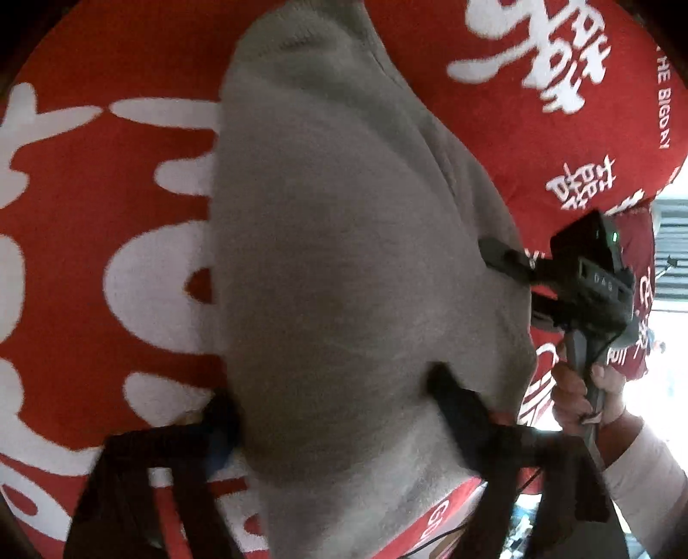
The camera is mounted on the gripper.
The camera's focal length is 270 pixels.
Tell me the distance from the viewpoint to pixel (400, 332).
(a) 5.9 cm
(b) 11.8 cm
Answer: (b) 11.8 cm
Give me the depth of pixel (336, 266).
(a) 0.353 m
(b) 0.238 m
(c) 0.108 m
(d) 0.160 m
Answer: (c) 0.108 m
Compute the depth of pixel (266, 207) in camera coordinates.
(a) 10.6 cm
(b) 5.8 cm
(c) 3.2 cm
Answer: (a) 10.6 cm
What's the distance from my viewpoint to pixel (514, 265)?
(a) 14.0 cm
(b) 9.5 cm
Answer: (a) 14.0 cm
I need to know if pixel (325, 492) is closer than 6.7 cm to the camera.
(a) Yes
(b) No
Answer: (b) No
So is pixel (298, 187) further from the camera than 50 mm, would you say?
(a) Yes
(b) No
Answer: (a) Yes
